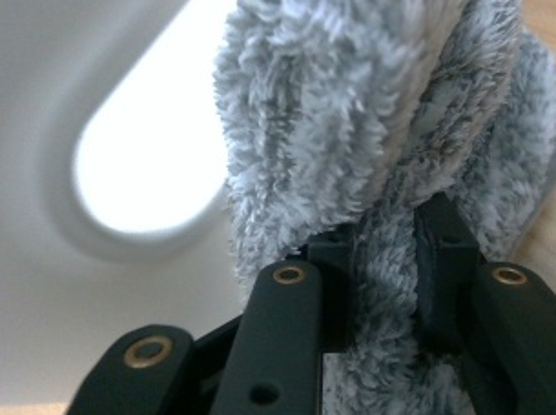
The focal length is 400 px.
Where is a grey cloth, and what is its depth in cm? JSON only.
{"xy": [389, 101], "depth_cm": 7.2}
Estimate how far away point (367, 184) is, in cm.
8.1
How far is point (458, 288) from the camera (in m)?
0.076
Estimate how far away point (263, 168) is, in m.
0.082
